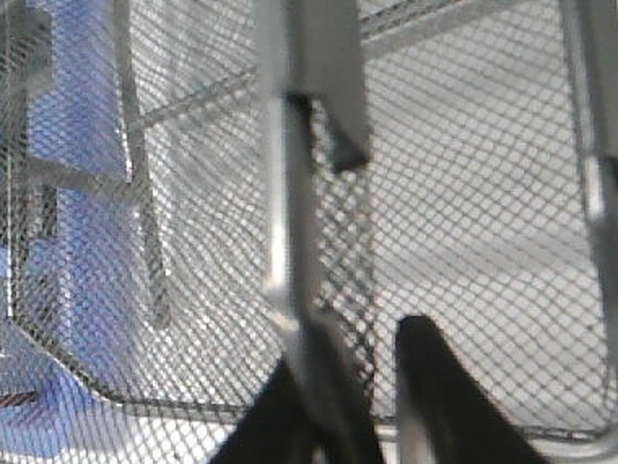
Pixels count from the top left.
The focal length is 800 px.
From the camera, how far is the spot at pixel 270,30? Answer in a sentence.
The z-distance from the camera to the spot at pixel 270,30 is 3.3in.
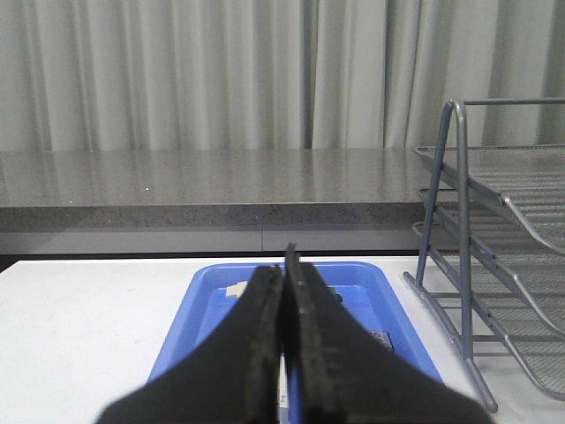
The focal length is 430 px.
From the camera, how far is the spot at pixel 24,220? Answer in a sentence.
The z-distance from the camera to the spot at pixel 24,220 is 28.9in.
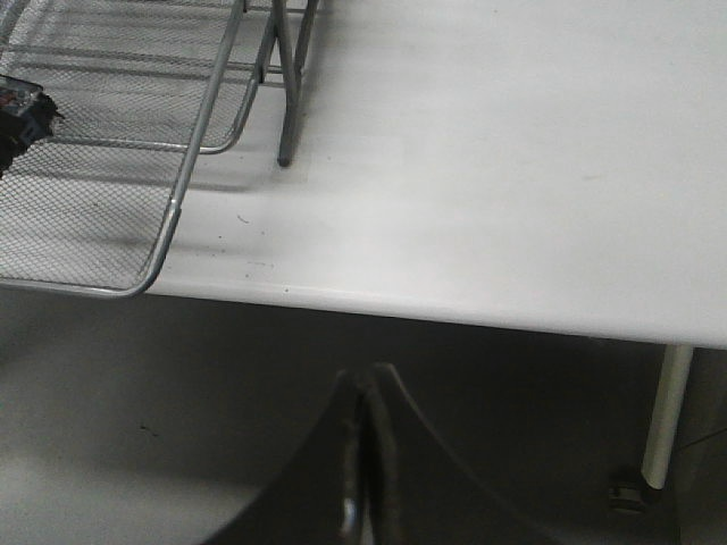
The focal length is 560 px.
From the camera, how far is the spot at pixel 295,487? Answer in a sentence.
The z-distance from the camera to the spot at pixel 295,487 is 2.8in.
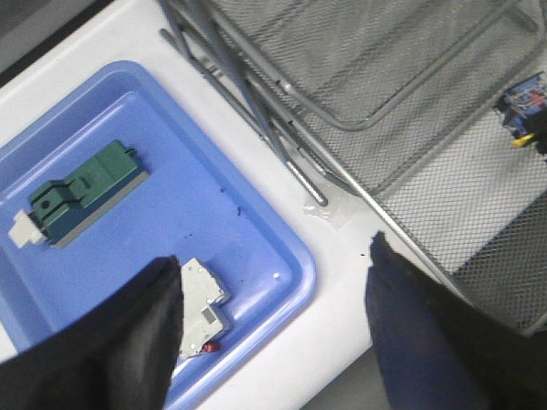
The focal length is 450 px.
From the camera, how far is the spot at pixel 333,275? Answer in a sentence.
The z-distance from the camera to the spot at pixel 333,275 is 16.6in.
